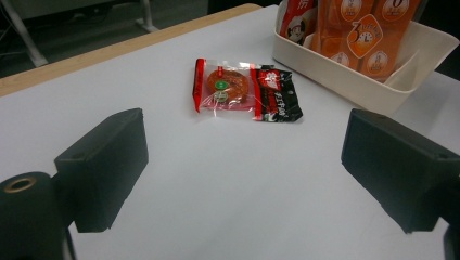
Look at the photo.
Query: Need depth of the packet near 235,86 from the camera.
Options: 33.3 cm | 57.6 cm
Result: 33.3 cm
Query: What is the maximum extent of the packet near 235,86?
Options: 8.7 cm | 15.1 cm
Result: 15.1 cm
